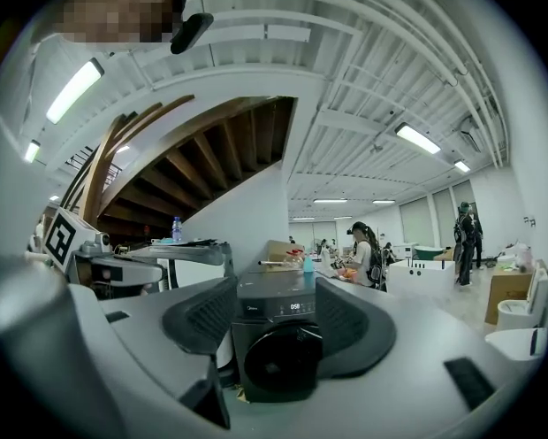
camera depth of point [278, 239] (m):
2.20
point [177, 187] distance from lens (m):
1.35
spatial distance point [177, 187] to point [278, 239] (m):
1.65
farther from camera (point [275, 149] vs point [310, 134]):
point [275, 149]
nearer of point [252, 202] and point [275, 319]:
point [275, 319]
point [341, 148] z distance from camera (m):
2.05
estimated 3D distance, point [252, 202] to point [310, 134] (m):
1.31
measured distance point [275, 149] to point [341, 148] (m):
1.19
